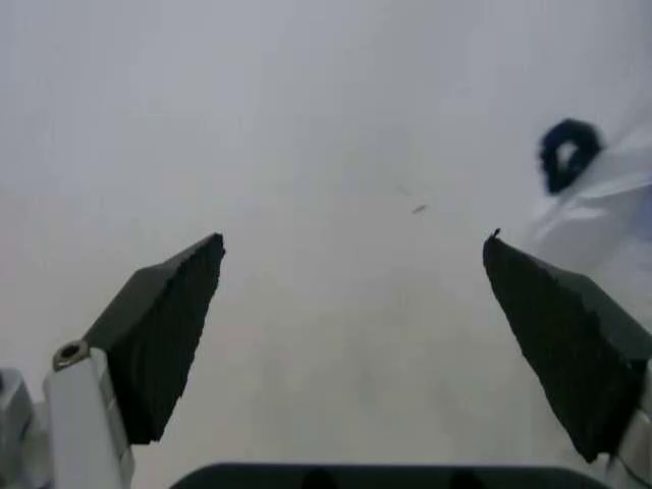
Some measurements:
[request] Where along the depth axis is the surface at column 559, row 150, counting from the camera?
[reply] About 31.1 centimetres.
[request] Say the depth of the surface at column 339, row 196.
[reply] About 33.7 centimetres.
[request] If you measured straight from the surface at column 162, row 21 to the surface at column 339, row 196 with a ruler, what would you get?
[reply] About 21.3 centimetres.
